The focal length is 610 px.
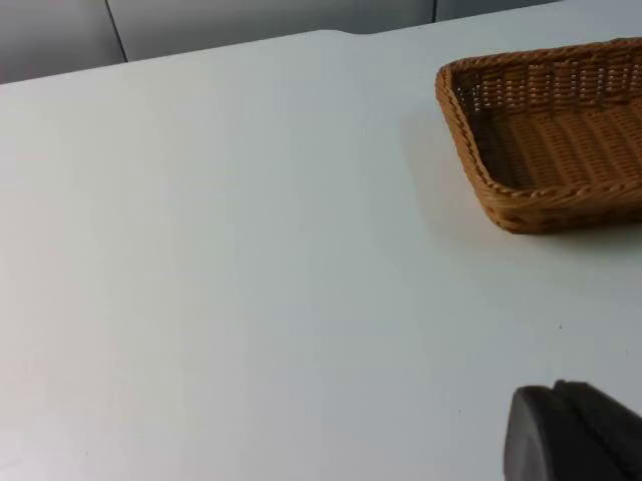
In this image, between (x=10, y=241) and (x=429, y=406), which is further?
(x=10, y=241)

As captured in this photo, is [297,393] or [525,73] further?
[525,73]

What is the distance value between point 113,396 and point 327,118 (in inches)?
13.75

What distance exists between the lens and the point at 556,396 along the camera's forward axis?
0.364 feet

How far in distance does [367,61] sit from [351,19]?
0.122 metres

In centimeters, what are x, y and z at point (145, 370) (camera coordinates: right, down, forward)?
(-13.2, 8.8, 45.6)

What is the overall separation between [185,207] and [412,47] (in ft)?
1.120

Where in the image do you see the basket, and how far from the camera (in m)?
[547, 135], 0.588 m

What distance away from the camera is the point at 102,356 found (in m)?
0.467

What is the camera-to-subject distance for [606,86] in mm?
603

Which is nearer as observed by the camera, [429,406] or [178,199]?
[429,406]

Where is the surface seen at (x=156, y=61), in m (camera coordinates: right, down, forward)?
(-0.201, -0.228, 0.742)

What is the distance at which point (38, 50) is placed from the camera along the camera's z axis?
80.1cm

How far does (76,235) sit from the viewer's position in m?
0.554

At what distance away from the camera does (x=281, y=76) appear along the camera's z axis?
702mm

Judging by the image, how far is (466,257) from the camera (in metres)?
0.507

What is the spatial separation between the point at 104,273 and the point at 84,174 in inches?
5.44

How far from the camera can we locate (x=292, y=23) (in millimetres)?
797
